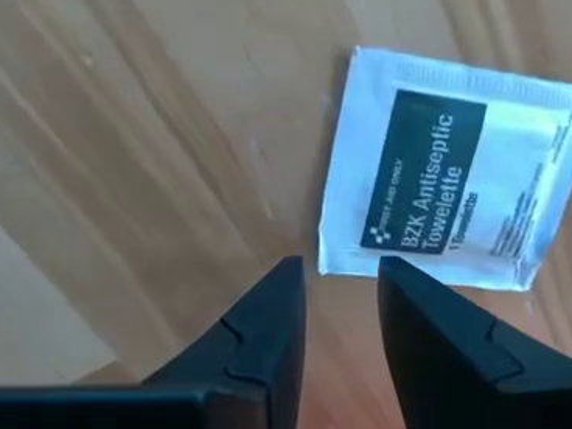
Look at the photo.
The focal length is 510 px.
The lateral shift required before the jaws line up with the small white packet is 2.6 cm to the right.
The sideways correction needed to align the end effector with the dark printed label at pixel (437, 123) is 2.0 cm to the right.
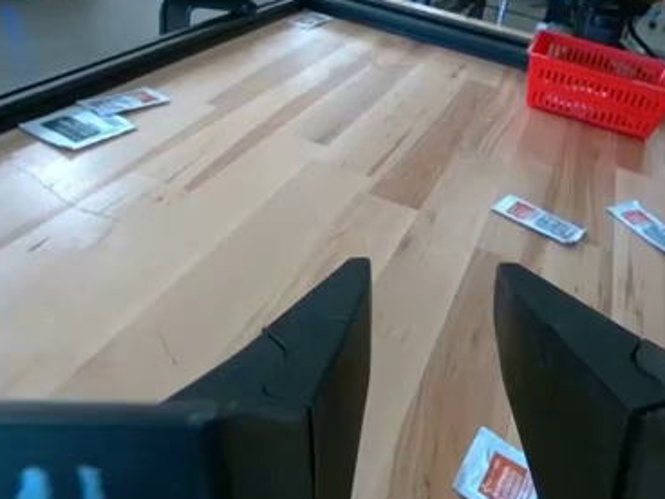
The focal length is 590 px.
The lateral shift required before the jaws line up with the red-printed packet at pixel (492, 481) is 3.1 cm to the right.
